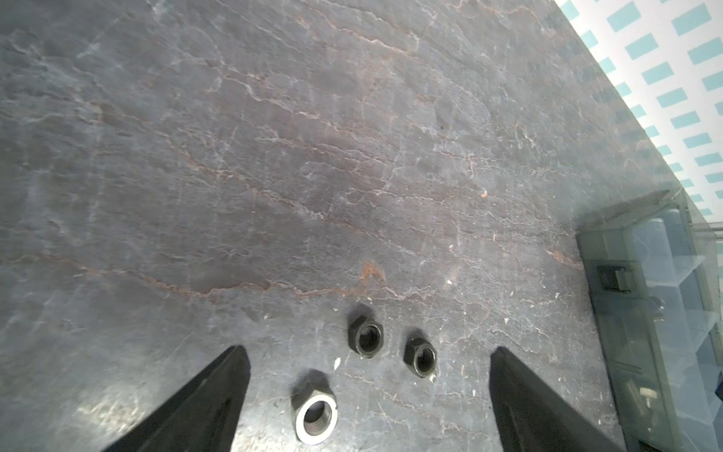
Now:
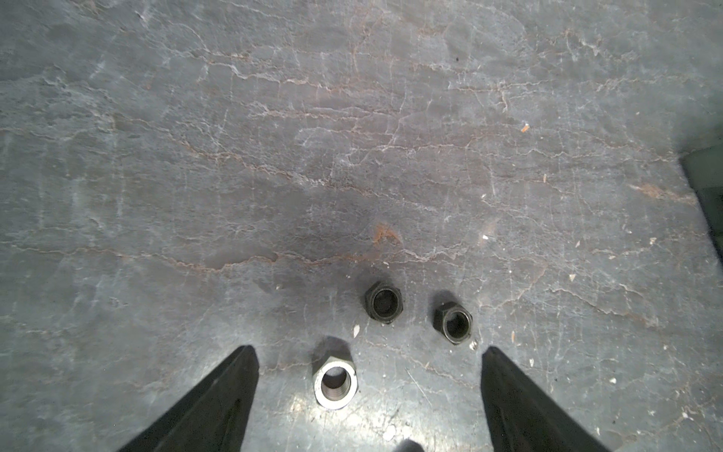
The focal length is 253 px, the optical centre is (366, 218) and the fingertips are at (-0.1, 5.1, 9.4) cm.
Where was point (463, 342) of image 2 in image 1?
[428, 375]
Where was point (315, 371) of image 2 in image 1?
[298, 405]
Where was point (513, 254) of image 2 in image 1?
[468, 298]
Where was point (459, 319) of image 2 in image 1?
[426, 355]
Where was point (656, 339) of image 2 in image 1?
[555, 373]
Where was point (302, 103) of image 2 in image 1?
[312, 137]
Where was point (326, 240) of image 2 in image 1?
[318, 272]
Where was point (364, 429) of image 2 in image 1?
out of view
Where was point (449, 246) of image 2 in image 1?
[422, 288]
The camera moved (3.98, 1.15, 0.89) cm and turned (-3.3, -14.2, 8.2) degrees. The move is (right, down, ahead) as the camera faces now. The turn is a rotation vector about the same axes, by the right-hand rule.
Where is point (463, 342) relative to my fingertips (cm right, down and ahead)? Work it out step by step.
Match in image 1: (428, 375)
Lens distortion: small
Without the rotation = (428, 375) rotated by (3.3, 14.2, -8.2) degrees = (520, 355)
Shift in x = 520 - 463 = 57 px
Pixels from centre = 520 - 366 = 154 px
Depth = (focal length * move right - pixels from centre * move ahead) / shift = (253 * 3.98 - 154 * 0.89) / 57 = (1006.94 - 137.06) / 57 = 869.88 / 57 = 15.3 cm
Right of the camera: about 5.9 cm
Down from the camera: about 7.0 cm
From the fingertips = (right, down, depth) - fingertips = (5.9, 7.0, 15.3) - (-0.1, 5.1, 9.4) = (6.0, 1.9, 5.9) cm
Between the fingers? no
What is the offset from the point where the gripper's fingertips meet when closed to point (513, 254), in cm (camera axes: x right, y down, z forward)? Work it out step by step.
Match in image 1: (468, 298)
Lens distortion: small
Without the rotation = (468, 298) rotated by (3.3, 14.2, -8.2) degrees = (560, 271)
Shift in x = 560 - 513 = 47 px
Pixels from centre = 560 - 366 = 194 px
Depth = (focal length * move right - pixels from centre * move ahead) / shift = (253 * 3.98 - 194 * 0.89) / 47 = (1006.94 - 172.66) / 47 = 834.28 / 47 = 17.8 cm
Right of the camera: about 10.4 cm
Down from the camera: about 2.3 cm
From the fingertips = (right, down, depth) - fingertips = (10.4, 2.3, 17.8) - (-0.1, 5.1, 9.4) = (10.5, -2.8, 8.4) cm
Between the fingers? no
